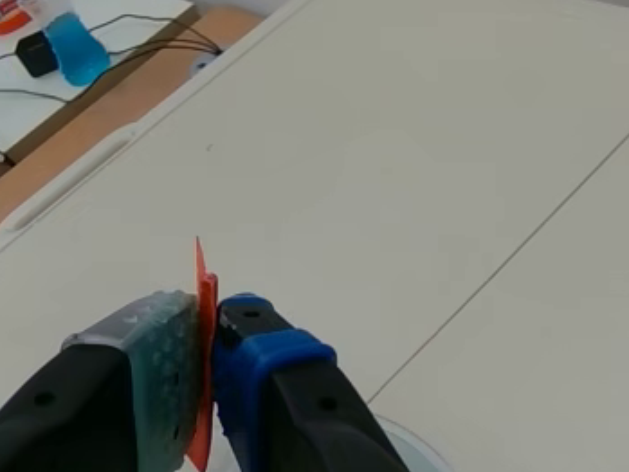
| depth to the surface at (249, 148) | 425 mm |
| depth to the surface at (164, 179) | 427 mm |
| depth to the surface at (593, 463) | 254 mm |
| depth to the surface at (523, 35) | 425 mm |
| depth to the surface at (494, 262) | 326 mm |
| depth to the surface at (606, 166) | 345 mm |
